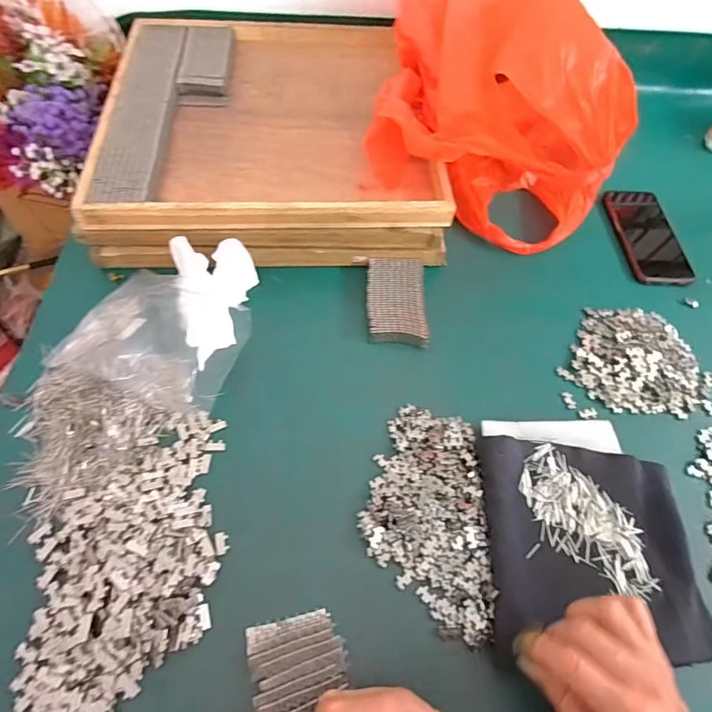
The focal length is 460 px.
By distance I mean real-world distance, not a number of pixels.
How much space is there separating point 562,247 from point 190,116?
19.72 inches

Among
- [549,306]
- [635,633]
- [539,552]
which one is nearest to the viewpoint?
[635,633]

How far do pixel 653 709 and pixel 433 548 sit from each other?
0.17 metres

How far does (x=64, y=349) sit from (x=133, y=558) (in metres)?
0.22

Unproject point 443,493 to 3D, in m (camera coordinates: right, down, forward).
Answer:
(0.077, 0.122, 0.405)

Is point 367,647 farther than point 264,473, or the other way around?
point 264,473

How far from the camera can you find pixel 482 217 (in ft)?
1.91

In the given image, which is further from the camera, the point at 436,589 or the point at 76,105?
the point at 76,105

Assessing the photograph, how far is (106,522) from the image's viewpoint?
0.37 metres

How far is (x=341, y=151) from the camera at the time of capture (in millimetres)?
554

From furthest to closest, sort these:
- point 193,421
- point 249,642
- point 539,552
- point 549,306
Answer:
1. point 549,306
2. point 193,421
3. point 539,552
4. point 249,642

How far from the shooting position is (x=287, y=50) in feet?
2.13

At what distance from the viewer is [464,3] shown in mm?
466

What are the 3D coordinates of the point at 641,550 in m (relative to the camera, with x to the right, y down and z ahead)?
(0.247, 0.168, 0.396)

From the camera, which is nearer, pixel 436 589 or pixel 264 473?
pixel 436 589

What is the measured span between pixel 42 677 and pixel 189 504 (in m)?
0.14

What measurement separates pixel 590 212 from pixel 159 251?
1.831 feet

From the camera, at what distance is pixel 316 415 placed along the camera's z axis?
0.45 meters

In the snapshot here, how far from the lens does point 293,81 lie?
61.8cm

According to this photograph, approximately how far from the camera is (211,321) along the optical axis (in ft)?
1.58

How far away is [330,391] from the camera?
0.47m

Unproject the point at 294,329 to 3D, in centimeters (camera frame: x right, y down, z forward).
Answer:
(-6.6, -2.8, 49.0)

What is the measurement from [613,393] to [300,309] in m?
0.35
